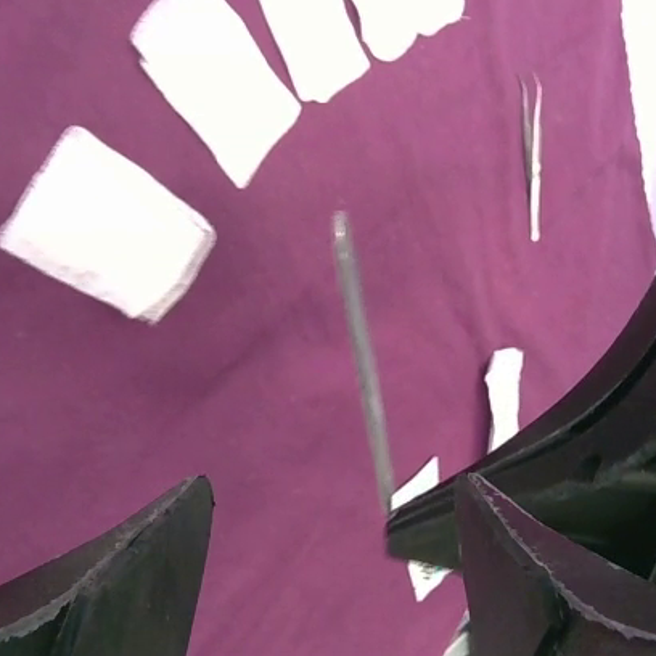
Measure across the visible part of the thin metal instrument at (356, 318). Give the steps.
Real size ≈ 17.4 cm
Opposite edges: (337, 212), (390, 500)
Apparent size = √((390 - 337)² + (500 - 212)²) = 293 px
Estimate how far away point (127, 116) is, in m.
0.23
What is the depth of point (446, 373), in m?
0.41
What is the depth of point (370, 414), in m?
0.36
